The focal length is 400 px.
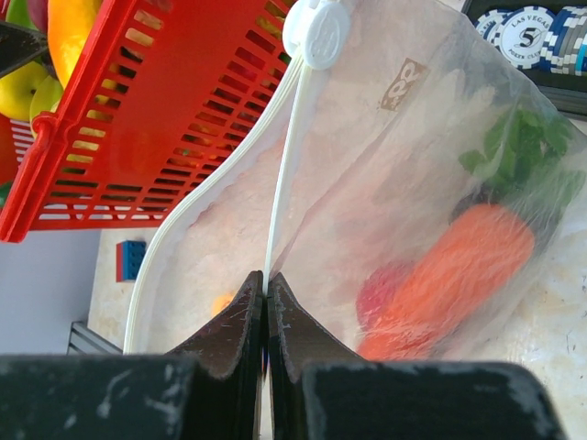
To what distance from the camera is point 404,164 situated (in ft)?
0.590

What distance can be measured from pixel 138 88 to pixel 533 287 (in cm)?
35.6

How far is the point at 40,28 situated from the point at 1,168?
0.527 ft

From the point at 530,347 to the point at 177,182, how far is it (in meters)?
0.380

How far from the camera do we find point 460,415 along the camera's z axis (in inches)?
1.24

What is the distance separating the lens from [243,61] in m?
0.386

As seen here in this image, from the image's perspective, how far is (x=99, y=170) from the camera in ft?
1.254

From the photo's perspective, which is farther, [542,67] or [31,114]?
[31,114]

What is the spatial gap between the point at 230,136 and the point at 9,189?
9.14 inches

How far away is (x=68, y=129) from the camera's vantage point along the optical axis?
324 mm

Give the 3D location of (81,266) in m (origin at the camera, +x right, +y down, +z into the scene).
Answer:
(-0.432, 0.094, 0.784)

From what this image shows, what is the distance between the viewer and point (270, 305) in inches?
4.39

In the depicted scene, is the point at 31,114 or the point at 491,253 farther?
the point at 31,114

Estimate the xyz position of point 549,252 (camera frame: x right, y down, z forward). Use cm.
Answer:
(18.5, 2.4, 29.2)

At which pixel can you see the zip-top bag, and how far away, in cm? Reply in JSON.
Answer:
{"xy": [402, 165], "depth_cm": 17.9}

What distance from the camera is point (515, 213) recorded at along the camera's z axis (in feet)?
0.829

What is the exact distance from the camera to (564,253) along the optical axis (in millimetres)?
286
